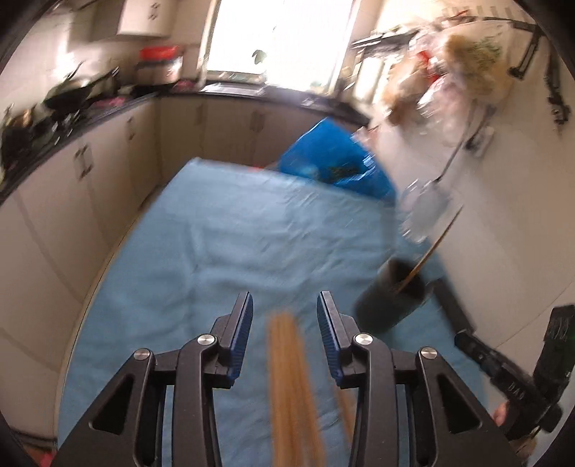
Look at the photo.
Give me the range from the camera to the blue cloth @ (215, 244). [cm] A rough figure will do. 36cm.
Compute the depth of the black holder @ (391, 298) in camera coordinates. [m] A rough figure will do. 0.25m.
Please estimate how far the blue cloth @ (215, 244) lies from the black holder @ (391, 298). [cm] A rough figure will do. 28cm.
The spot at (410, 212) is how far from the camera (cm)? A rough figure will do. 51cm.
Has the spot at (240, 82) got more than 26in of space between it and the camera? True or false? True.
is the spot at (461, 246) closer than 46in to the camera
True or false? True.
